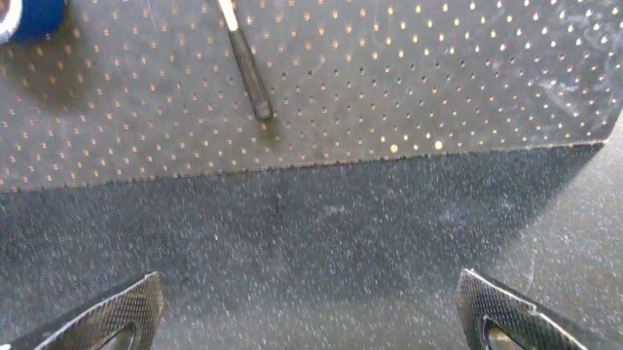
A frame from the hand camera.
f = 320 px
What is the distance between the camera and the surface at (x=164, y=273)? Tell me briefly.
Around 26.3 centimeters.
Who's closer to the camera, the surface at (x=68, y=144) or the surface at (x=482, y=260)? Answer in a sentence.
The surface at (x=482, y=260) sits closer.
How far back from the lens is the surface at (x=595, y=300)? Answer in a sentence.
It's about 22.5 centimeters away.
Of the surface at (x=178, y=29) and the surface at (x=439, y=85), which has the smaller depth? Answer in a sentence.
The surface at (x=178, y=29) is the nearer one.
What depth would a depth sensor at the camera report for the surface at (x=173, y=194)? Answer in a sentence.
It's about 34.1 centimeters away.
